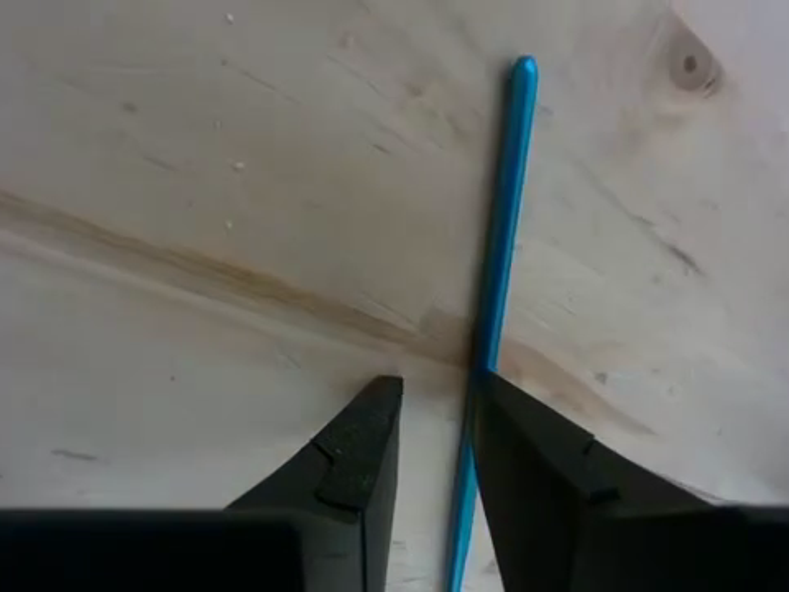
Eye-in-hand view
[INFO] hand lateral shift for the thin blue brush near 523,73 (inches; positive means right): 0.5
